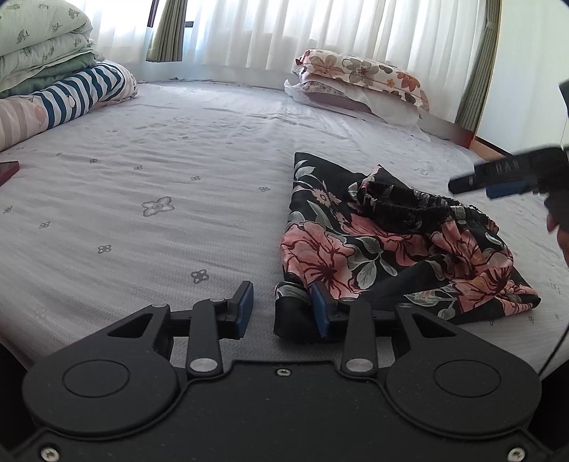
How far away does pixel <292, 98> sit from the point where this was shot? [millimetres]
1380 mm
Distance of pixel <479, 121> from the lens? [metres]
1.495 m
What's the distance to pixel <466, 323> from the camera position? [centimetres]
18.2 cm
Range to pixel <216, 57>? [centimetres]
154.8 cm
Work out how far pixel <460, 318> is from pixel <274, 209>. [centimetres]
22.0 cm
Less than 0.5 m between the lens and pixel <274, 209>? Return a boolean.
true
